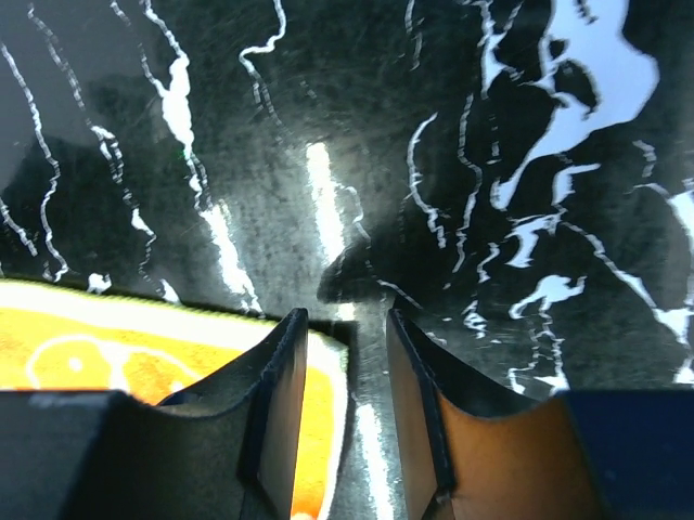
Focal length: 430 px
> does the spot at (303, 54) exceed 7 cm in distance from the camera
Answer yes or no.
Yes.
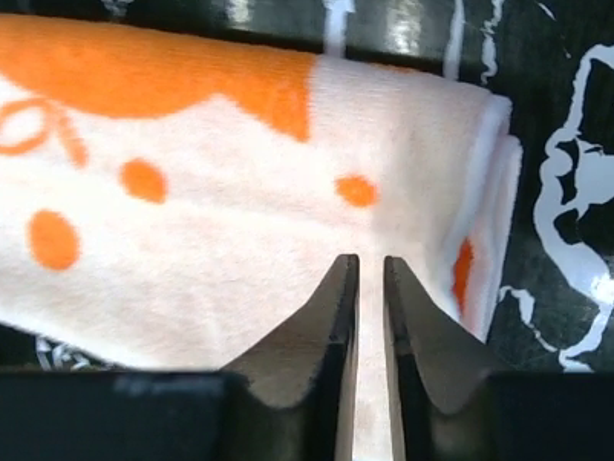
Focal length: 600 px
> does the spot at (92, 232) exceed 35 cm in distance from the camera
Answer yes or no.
No.
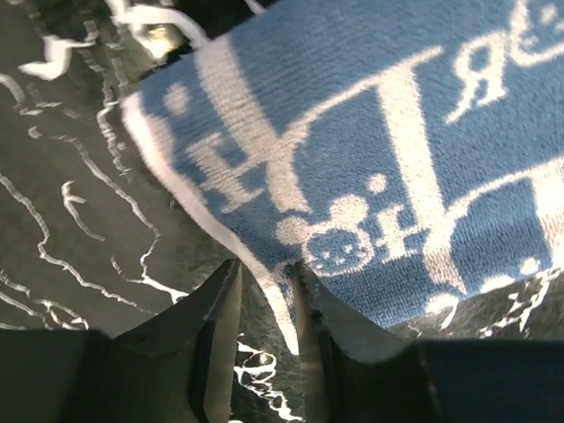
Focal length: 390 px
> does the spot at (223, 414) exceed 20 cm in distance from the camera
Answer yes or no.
No.
